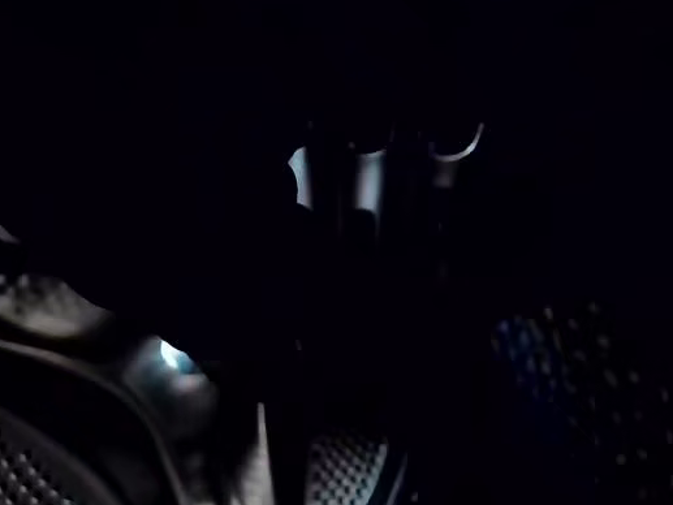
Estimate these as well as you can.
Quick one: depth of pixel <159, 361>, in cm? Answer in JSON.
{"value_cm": 6.1}

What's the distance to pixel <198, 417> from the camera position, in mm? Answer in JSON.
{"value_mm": 61}

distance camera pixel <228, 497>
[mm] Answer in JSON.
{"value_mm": 59}

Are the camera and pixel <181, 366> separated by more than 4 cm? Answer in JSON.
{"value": true}

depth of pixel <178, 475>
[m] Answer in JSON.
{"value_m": 0.058}

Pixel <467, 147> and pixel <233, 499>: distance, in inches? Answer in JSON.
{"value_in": 2.9}

